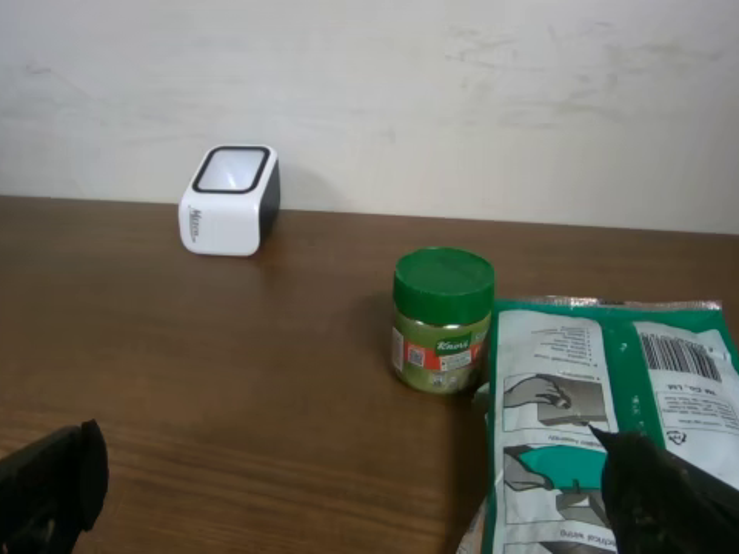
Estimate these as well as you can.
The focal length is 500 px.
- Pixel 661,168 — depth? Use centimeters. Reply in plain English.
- Along the camera's viewing axis, pixel 661,168 is 55.9 centimeters out.
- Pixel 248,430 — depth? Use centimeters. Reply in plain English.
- Along the camera's viewing axis, pixel 248,430 is 32.4 centimeters out.
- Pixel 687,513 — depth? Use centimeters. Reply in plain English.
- Along the camera's viewing axis, pixel 687,513 is 7.3 centimeters out.
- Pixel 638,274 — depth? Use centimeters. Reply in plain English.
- Along the camera's viewing axis, pixel 638,274 is 50.3 centimeters out.
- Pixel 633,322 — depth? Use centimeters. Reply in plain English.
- Along the camera's viewing axis, pixel 633,322 is 32.1 centimeters out.
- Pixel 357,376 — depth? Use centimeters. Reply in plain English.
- Along the camera's viewing axis, pixel 357,376 is 37.0 centimeters out.
